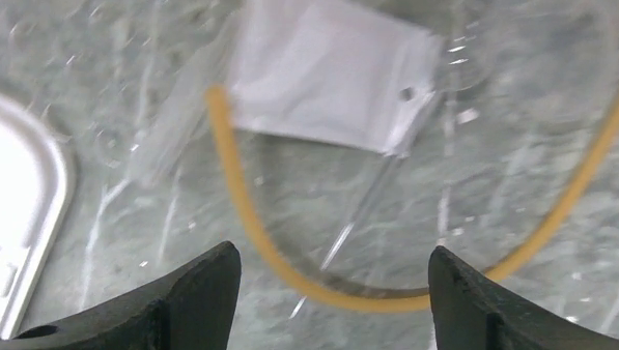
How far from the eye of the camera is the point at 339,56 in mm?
189

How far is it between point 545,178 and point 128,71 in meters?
0.21

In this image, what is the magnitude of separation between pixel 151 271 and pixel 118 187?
4.3 centimetres

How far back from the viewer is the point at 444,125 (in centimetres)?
21.6

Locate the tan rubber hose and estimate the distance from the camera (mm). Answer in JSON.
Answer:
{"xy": [369, 302], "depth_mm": 231}

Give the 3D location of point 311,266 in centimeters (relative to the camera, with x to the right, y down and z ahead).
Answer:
(0.2, 4.7, 22.6)

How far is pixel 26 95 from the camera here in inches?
7.71

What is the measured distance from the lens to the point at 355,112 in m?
0.20

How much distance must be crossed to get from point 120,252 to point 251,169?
0.07 meters

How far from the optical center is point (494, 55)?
0.21 meters

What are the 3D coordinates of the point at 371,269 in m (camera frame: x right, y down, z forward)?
(0.033, 0.049, 0.229)

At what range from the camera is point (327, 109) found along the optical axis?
0.19m

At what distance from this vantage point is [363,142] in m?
0.21

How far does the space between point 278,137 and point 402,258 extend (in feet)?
0.29

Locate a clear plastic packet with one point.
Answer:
(328, 83)

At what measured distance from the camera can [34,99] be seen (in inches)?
7.74

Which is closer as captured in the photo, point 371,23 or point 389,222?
point 371,23

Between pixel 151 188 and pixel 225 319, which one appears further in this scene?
pixel 151 188
